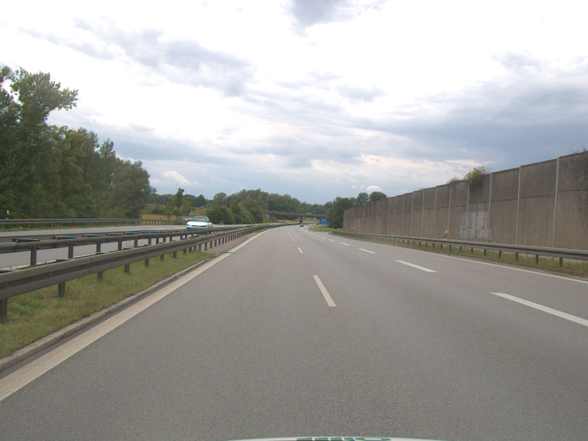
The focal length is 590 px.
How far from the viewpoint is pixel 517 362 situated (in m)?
6.65

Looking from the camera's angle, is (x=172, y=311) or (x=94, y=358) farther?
(x=172, y=311)

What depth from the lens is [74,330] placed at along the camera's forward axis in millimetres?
8008

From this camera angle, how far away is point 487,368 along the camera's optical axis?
634 centimetres

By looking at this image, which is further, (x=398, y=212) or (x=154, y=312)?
(x=398, y=212)

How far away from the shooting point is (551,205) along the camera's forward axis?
25.1 meters

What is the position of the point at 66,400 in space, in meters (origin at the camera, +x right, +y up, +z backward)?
(-1.98, -1.49, -5.23)

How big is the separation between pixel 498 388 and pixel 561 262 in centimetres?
2026

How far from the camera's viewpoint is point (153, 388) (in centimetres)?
547

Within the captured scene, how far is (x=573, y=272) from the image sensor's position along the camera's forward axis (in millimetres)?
20045

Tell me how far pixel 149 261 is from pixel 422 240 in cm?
2770

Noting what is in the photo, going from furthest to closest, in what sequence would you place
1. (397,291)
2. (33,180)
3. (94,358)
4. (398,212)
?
(33,180), (398,212), (397,291), (94,358)

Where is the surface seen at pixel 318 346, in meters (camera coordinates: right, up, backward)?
(0.30, -1.51, -7.47)

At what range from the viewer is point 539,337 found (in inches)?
319

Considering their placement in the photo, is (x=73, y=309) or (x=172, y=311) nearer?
(x=73, y=309)

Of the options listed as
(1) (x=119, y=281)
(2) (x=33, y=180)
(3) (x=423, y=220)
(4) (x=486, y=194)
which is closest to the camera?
(1) (x=119, y=281)

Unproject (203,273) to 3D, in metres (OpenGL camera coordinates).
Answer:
(-2.62, -1.46, -17.21)

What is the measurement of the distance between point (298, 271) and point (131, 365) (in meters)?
12.5

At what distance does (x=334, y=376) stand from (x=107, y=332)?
3.67 meters

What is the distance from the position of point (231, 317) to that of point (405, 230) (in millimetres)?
46694

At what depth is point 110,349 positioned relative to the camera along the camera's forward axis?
7.11m

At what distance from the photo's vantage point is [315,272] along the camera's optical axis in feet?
58.9

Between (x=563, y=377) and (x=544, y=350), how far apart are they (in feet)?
4.65
